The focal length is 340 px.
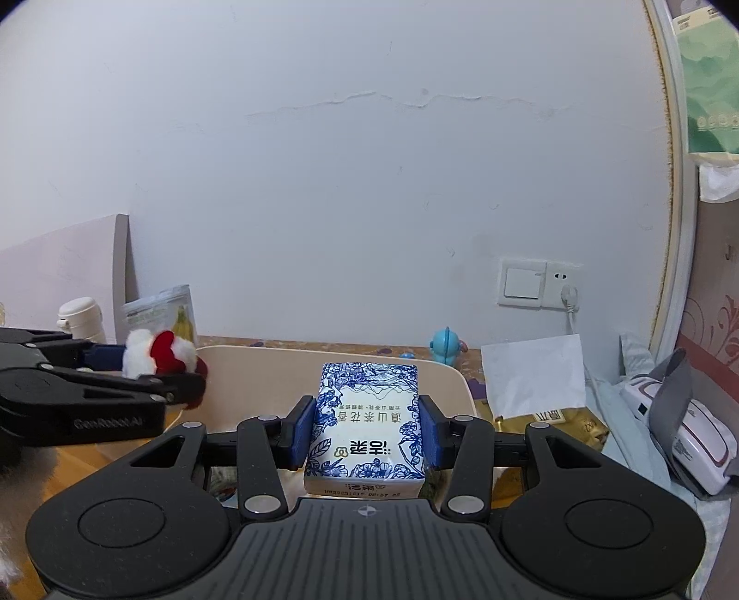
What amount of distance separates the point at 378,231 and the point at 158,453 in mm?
545

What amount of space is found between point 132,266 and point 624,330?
1.09 meters

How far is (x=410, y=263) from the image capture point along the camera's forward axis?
0.59m

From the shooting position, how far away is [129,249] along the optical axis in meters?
0.64

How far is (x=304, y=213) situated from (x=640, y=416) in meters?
0.64

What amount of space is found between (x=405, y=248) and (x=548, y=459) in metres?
0.54

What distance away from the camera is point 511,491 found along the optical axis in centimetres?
28.0

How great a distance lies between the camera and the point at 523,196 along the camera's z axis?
52.3cm

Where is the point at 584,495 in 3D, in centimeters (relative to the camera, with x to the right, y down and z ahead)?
(4.4, 3.4, 5.3)

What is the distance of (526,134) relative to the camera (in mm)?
481

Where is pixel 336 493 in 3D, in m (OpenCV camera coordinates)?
(-0.011, 0.061, 0.113)

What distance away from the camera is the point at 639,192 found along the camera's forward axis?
478 mm

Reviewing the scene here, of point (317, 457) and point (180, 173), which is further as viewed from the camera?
point (180, 173)

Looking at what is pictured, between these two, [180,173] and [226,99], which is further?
[180,173]

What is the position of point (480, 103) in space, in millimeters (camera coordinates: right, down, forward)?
(192, -374, 473)

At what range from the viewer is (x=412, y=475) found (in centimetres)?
11.0

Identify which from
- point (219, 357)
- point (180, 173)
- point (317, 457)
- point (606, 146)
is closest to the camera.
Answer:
point (317, 457)

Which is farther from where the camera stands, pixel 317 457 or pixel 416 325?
pixel 416 325

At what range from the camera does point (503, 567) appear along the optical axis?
4.0 cm

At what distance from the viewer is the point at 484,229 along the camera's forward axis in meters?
0.55

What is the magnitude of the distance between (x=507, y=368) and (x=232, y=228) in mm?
532

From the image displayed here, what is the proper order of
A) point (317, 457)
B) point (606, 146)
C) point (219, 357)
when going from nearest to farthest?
point (317, 457)
point (219, 357)
point (606, 146)

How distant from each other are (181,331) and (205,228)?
0.763ft
